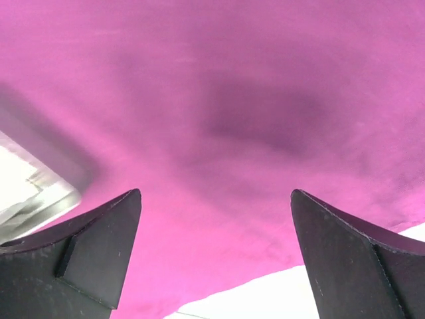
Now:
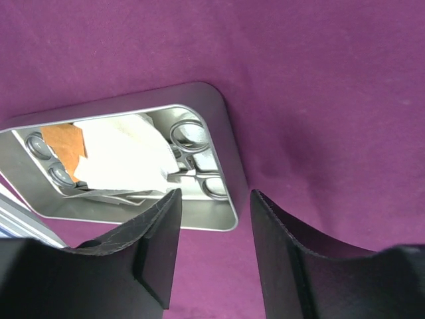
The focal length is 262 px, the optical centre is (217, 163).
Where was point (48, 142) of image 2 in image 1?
out of view
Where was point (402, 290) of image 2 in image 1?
on the gripper
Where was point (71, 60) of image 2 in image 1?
out of view
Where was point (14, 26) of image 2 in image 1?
out of view
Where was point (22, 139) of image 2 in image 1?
out of view
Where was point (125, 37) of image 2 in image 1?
out of view
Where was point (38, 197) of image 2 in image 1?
out of view
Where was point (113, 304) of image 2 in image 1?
on the gripper
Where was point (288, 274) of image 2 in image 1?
on the gripper
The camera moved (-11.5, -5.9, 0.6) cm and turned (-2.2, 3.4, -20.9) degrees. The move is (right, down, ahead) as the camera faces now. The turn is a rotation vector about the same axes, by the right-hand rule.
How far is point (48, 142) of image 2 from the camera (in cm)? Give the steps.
Same point in image 1: out of view, so can't triangulate
Depth by eye ≈ 20.3 cm
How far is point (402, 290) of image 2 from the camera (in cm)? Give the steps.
Same point in image 1: it moves with the camera, so can't triangulate
Depth by eye ≈ 3.1 cm
